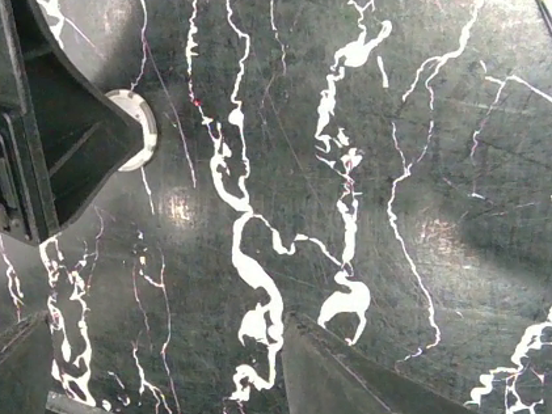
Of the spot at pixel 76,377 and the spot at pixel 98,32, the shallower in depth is the spot at pixel 98,32.
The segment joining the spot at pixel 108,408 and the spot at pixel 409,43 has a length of 26 centimetres.
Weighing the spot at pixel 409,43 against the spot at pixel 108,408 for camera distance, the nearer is the spot at pixel 409,43.
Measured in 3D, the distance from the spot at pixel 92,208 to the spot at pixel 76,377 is 12 centimetres.
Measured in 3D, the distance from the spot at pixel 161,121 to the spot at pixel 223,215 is 5 centimetres.
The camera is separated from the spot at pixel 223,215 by 27 centimetres.
